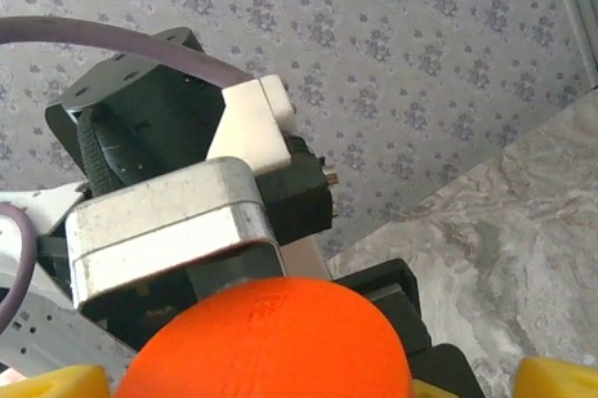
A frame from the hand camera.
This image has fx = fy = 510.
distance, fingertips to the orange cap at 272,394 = 2 cm.
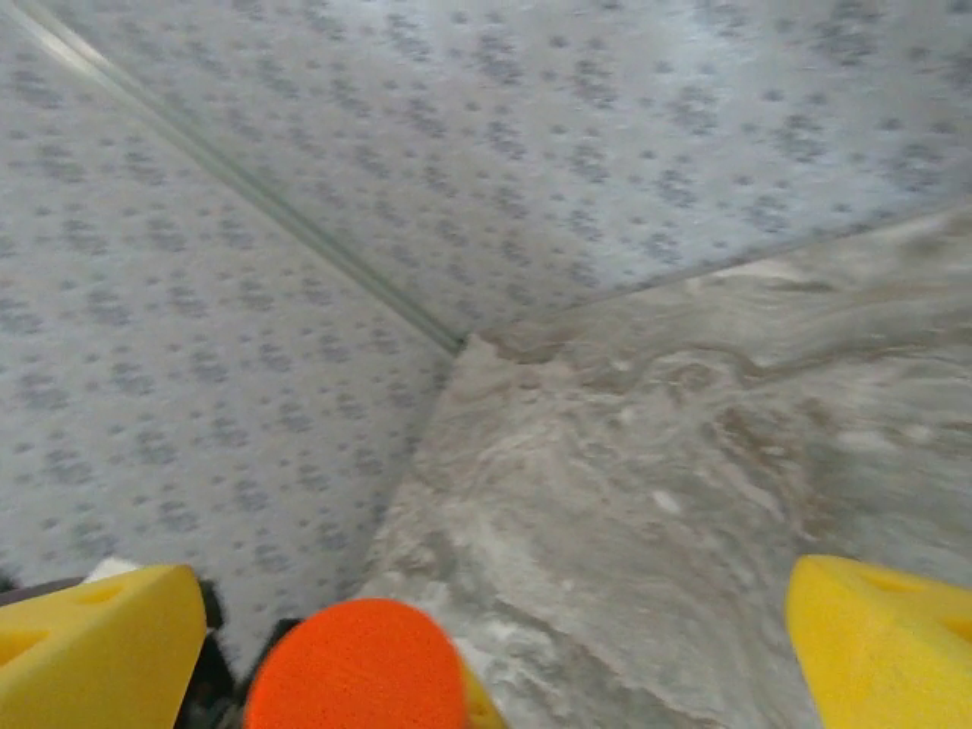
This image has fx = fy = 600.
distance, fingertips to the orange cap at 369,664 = 7 cm.
